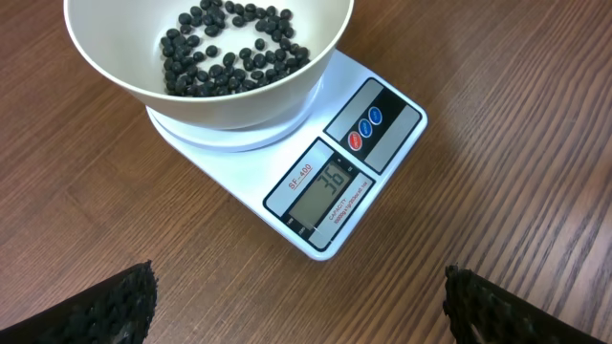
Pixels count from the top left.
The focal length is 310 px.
how far is the white bowl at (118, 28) off the gripper line vertically in the hand cam
Measure in cm. Answer in a sentence.
Measured in the wrist cam image, the white bowl's vertical distance from the end effector's aim line is 6.9 cm up.
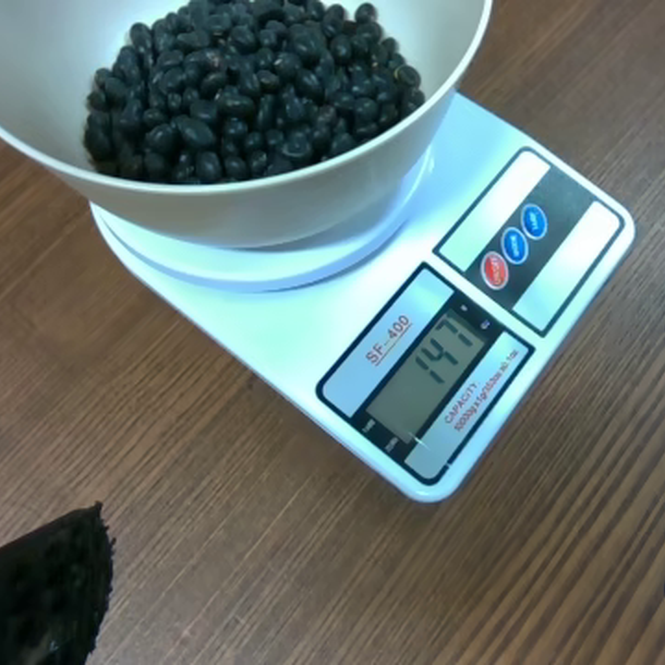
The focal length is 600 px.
how far is the white bowl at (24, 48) off the gripper line vertically in the hand cam
Measure in cm. Answer in a sentence.
Measured in the wrist cam image, the white bowl's vertical distance from the end effector's aim line is 7.1 cm up.
